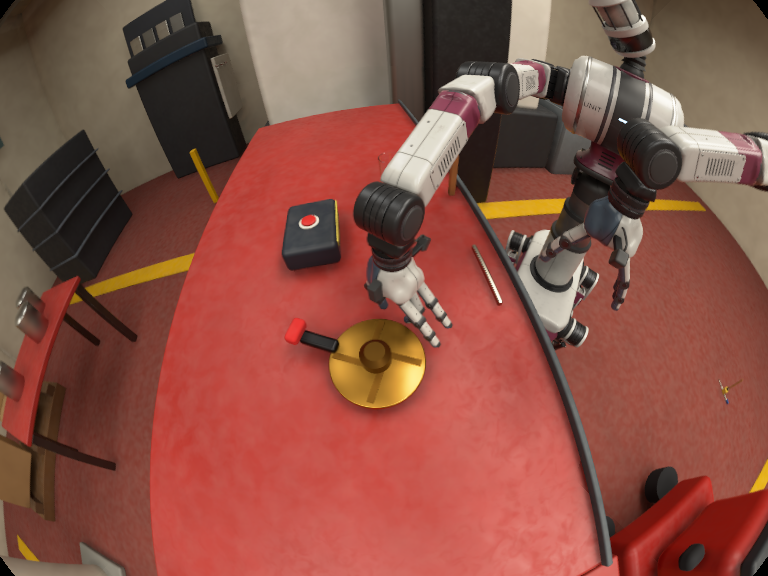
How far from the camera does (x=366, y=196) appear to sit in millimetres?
335

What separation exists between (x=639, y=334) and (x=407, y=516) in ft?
6.396

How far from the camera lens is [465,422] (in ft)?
1.454

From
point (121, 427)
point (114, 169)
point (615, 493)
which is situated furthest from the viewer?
point (114, 169)

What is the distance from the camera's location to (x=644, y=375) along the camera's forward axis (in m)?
1.166

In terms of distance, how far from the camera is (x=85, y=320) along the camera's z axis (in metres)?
1.712

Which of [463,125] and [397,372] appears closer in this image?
[463,125]

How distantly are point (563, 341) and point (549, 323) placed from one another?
0.282m

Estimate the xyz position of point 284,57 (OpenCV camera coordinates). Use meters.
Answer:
(-0.741, -1.717, 1.517)

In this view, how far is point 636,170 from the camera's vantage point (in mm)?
212

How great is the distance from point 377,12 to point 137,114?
391.3 cm

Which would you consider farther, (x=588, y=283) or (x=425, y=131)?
(x=588, y=283)

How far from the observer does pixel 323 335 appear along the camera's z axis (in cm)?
52.1

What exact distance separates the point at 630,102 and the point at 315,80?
210.6cm

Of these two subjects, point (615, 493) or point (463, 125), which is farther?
point (615, 493)

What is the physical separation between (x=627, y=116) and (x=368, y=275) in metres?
0.684

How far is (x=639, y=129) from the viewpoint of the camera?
19.2 centimetres

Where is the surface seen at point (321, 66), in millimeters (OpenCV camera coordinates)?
(-472, -1674, 1639)

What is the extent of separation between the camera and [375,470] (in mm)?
404

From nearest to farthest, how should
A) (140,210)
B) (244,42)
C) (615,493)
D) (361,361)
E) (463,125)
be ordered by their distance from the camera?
(463,125) → (361,361) → (615,493) → (244,42) → (140,210)

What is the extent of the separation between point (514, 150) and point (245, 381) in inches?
112.21

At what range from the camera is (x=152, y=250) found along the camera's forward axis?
2194mm

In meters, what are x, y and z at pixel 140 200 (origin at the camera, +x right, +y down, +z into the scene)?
(-3.694, -1.328, 3.012)
